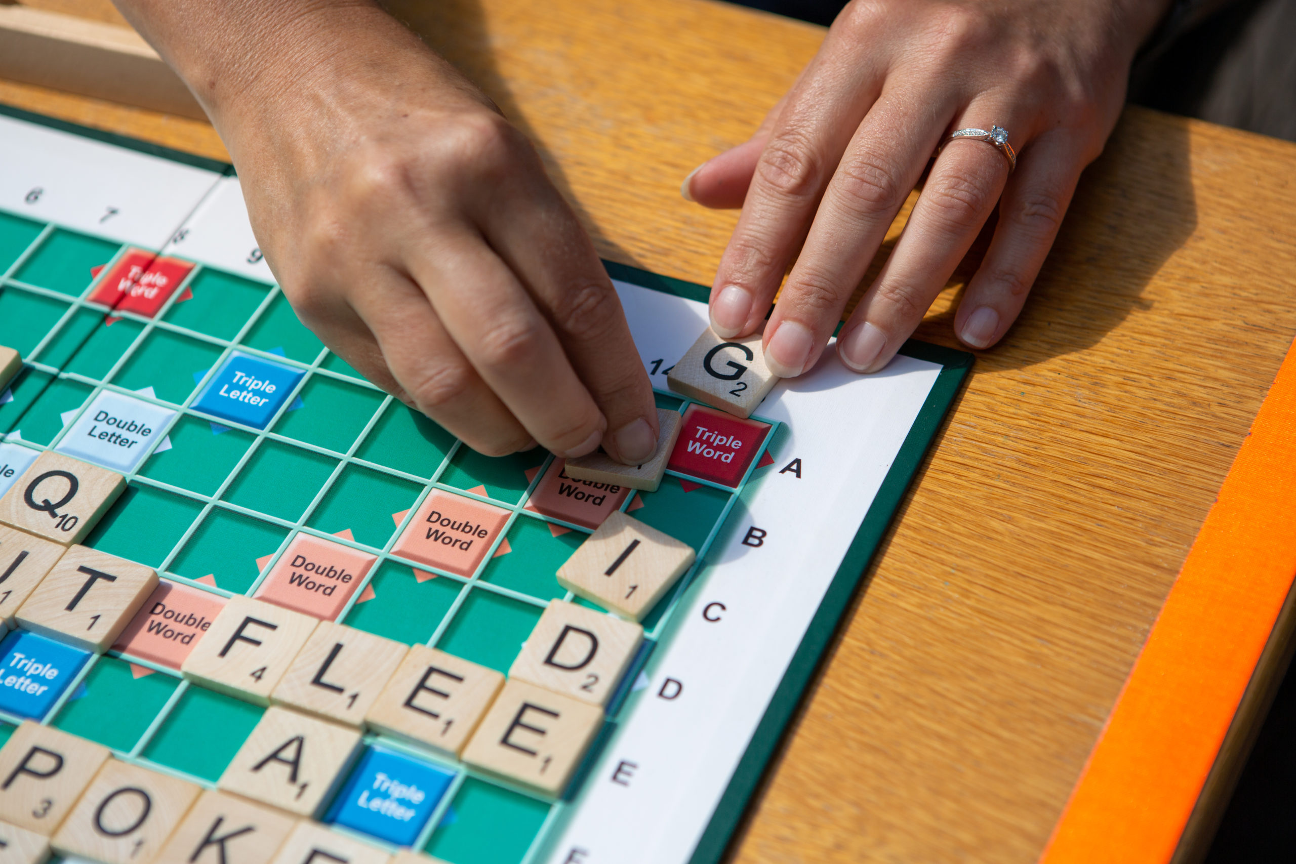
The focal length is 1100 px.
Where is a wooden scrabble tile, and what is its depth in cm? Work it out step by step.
Location: (290, 760)
Edge pixels: (216, 783), (359, 741)
Apparent span = sqrt((359 - 216)^2 + (783 - 741)^2) = 149 px
Physical span: about 3.1 cm
Distance from the camera = focal length * physical span / apparent span = 1100 * 3.1 / 149 = 22.9 cm
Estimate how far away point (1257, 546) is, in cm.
25.1
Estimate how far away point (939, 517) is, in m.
0.262
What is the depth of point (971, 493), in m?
0.265
